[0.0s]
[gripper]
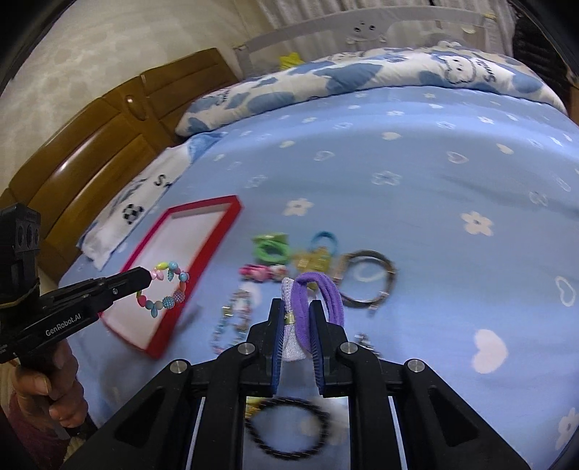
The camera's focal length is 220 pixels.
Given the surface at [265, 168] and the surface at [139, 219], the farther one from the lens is the surface at [139, 219].
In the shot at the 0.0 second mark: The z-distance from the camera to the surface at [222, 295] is two hundred fifty-five millimetres.
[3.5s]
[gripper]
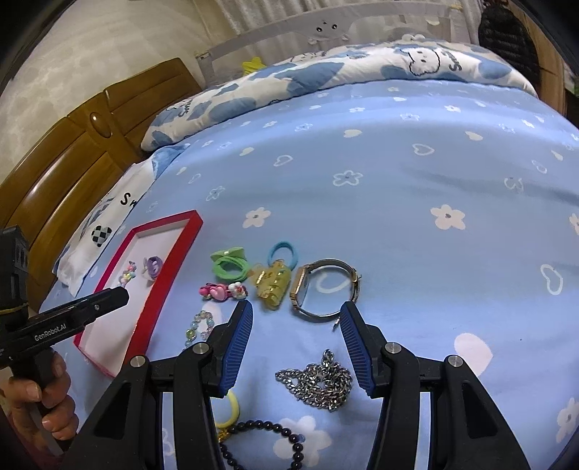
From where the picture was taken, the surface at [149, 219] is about four hundred fifty-six millimetres away.
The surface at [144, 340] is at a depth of two hundred ten millimetres.
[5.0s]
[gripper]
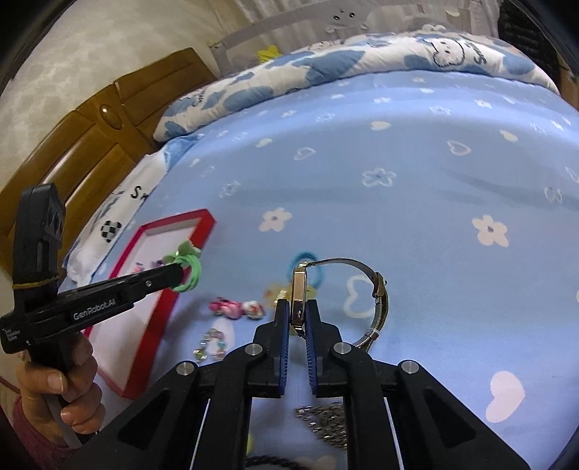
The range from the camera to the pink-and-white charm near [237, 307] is one hundred ninety-three millimetres.
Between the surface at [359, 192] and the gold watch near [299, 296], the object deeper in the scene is the surface at [359, 192].
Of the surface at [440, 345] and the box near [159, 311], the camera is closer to the surface at [440, 345].
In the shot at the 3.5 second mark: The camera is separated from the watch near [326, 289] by two hundred millimetres.
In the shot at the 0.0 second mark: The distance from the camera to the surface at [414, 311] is one hundred sixty-seven millimetres.
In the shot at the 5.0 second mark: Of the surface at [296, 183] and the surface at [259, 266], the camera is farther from the surface at [296, 183].
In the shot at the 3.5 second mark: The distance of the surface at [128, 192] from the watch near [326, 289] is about seven hundred forty-four millimetres.
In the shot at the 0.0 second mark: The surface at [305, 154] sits four hundred thirty millimetres from the camera.
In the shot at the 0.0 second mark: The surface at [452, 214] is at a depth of two hundred sixteen millimetres.
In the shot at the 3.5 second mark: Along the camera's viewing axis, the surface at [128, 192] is five hundred eighty-seven millimetres out.
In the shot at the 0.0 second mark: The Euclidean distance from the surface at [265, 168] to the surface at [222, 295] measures two hundred ninety-five millimetres.
